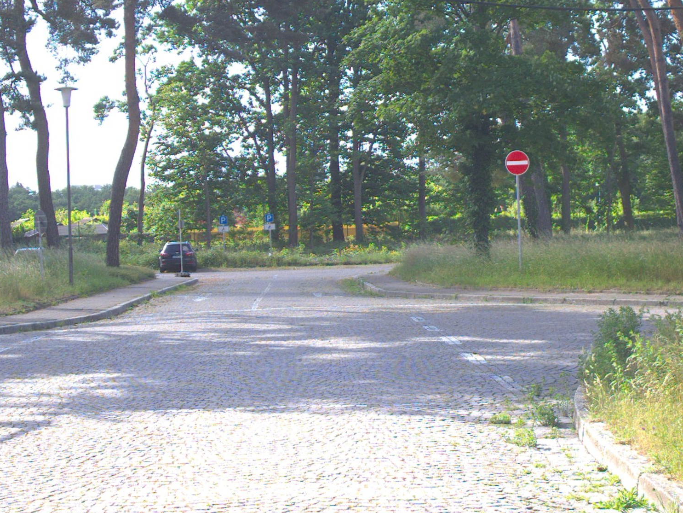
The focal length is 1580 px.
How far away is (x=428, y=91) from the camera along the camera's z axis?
43871mm

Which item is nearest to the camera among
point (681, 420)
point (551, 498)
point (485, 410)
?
point (551, 498)

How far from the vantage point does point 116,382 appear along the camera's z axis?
648 inches

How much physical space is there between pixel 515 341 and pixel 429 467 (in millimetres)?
10838

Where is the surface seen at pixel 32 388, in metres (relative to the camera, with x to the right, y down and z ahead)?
(-3.17, 1.35, 16.17)

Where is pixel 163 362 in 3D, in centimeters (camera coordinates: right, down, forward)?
(-213, 126, 1881)

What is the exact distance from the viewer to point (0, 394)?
51.3 feet

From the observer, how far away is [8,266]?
3889cm

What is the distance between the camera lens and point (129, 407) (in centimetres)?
1399

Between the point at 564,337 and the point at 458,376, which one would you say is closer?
the point at 458,376

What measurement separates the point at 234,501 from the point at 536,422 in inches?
161

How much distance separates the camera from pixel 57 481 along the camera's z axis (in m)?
9.92

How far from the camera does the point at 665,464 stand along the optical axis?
30.5 ft

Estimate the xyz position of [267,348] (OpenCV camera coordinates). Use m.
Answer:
(-0.97, 1.19, 20.62)

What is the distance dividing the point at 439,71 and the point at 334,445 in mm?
31343

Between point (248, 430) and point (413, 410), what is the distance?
178 cm

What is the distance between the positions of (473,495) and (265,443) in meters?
2.48

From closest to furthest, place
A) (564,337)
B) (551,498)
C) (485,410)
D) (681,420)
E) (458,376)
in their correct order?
1. (551,498)
2. (681,420)
3. (485,410)
4. (458,376)
5. (564,337)

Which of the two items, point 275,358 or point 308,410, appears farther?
point 275,358

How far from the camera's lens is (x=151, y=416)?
43.8 feet

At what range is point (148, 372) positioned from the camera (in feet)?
58.2

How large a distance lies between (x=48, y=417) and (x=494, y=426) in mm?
3984

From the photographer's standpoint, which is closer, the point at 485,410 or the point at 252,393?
the point at 485,410
